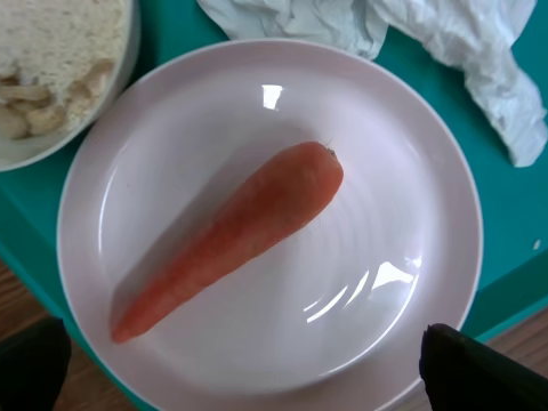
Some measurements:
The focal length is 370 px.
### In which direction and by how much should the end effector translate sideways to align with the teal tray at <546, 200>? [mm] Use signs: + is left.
-144

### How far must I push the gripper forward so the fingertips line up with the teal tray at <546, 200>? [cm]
8.8

